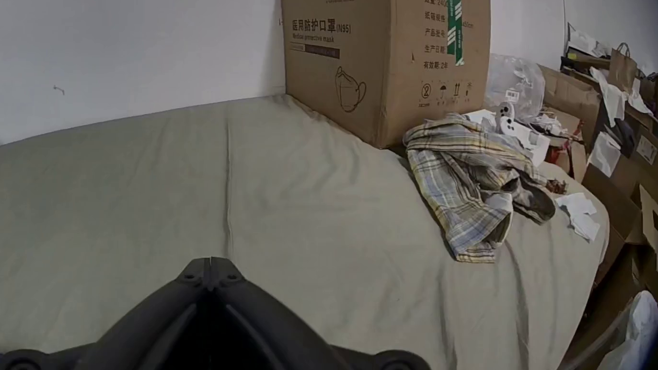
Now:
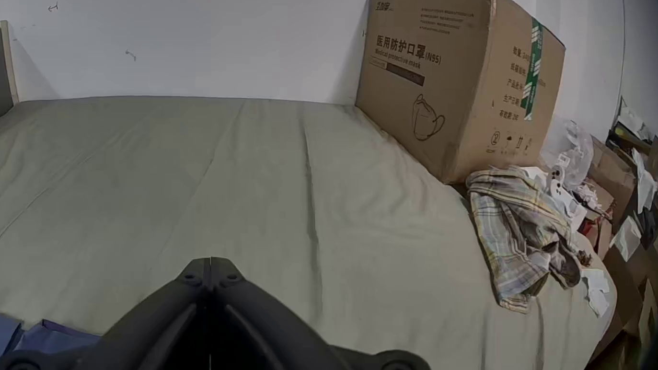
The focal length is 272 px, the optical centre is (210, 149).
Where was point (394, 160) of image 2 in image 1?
[323, 137]
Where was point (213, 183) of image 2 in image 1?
[133, 196]
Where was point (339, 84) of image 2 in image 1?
[265, 76]
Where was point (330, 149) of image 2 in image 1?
[254, 140]
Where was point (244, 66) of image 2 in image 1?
[167, 78]
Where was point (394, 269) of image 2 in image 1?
[319, 245]
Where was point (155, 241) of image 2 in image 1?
[79, 258]
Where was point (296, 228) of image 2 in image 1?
[212, 223]
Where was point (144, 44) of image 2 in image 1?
[69, 77]
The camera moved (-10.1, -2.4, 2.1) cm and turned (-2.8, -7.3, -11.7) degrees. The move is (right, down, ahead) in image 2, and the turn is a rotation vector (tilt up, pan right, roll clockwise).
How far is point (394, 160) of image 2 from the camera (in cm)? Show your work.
Same point in image 1: (323, 137)
Lens distortion: too large to triangulate
Depth ≈ 60.9 cm
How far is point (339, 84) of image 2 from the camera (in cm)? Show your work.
Same point in image 1: (265, 76)
Lens distortion: too large to triangulate
Depth ≈ 102.3 cm
